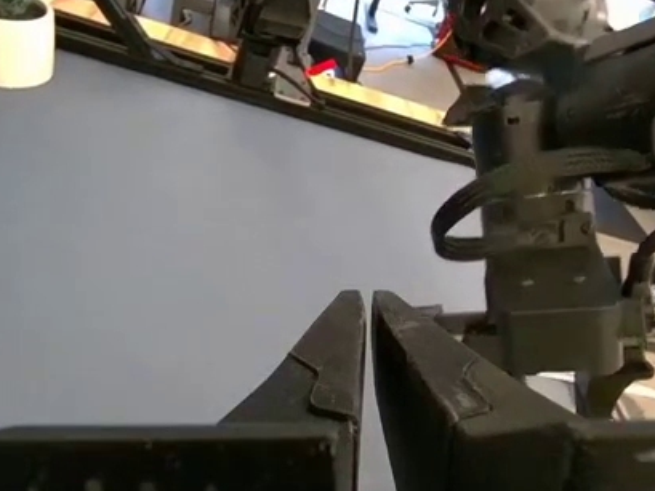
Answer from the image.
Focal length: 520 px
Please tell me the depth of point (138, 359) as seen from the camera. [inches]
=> About 14.2 inches
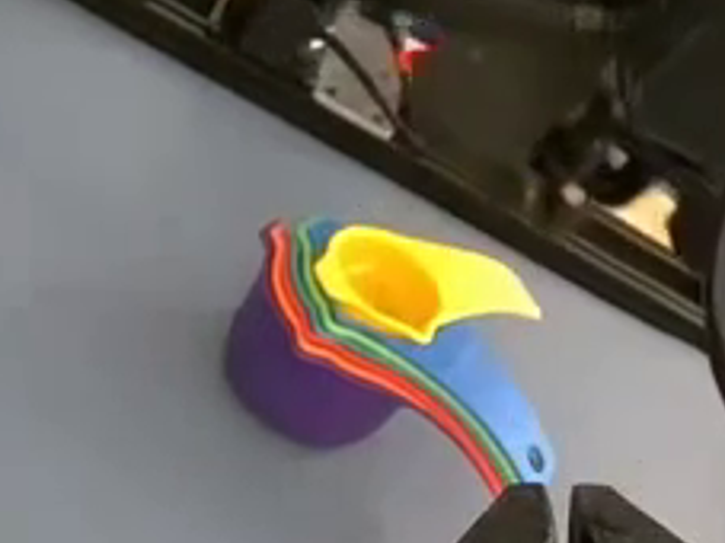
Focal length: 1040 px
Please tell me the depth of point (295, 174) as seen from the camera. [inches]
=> About 22.3 inches
